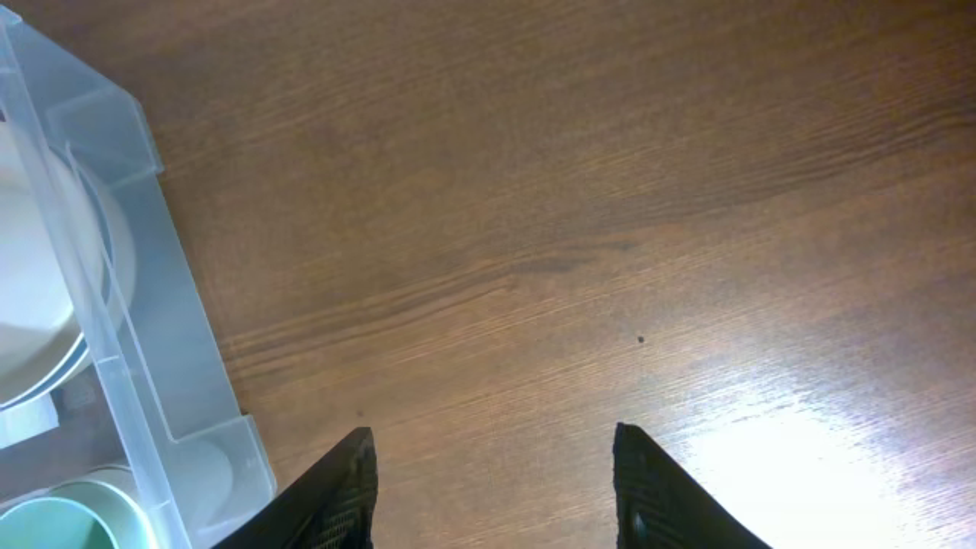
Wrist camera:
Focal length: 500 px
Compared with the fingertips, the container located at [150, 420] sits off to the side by 18 cm left.
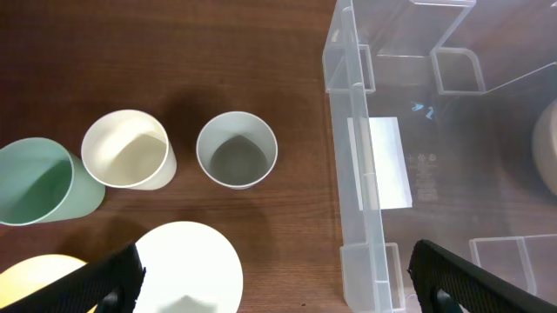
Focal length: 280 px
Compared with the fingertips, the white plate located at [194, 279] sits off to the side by 9 cm left.
